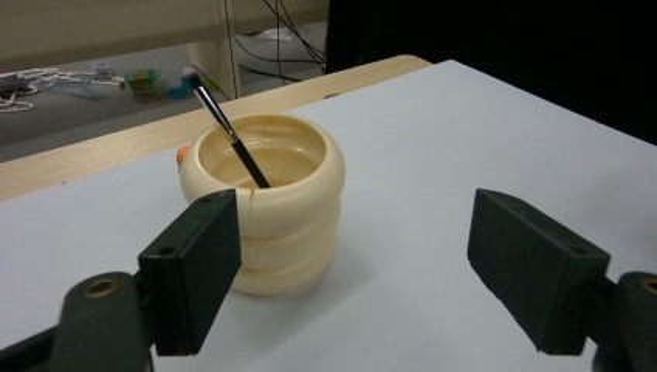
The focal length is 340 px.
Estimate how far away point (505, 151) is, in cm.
40.2
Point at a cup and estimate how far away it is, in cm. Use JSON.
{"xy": [288, 213], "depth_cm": 18.2}
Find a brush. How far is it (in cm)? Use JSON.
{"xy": [254, 172], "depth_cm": 22.8}
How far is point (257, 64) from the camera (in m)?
2.12
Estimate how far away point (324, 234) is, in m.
0.22
